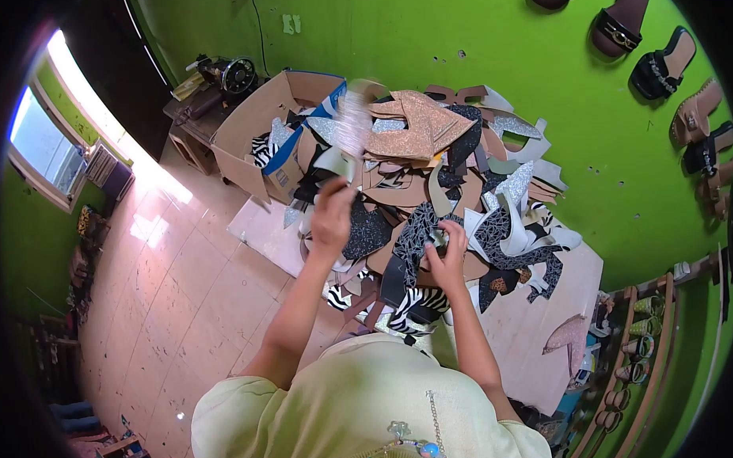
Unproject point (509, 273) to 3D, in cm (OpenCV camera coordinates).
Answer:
(38.2, 12.0, 56.6)

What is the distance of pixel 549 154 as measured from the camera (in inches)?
19.75

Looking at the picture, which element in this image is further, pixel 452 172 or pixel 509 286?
pixel 509 286

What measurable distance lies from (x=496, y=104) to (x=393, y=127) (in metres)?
0.279

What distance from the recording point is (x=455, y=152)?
1.684 feet

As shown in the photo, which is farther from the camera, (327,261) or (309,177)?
(309,177)

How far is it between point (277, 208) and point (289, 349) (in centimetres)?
42.0

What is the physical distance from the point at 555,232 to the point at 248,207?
0.957 meters

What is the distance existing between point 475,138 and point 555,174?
0.917 feet

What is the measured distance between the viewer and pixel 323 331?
49.29 inches

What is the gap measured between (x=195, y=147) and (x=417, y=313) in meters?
1.591

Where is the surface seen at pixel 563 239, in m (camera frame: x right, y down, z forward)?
(0.627, 0.033, 0.593)

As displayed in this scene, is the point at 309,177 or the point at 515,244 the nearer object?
the point at 515,244

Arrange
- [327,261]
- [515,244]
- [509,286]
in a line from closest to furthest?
1. [327,261]
2. [515,244]
3. [509,286]

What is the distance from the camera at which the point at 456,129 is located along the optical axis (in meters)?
0.496

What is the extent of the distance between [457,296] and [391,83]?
2.046 feet

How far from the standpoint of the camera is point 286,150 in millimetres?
521

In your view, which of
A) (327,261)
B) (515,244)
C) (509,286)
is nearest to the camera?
(327,261)

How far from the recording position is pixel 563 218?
0.634 meters

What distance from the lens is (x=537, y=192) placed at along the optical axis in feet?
1.609

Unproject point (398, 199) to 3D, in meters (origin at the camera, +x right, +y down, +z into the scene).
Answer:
(0.070, -0.064, 0.533)

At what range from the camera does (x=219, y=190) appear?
4.756ft

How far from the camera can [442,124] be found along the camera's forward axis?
1.674 ft
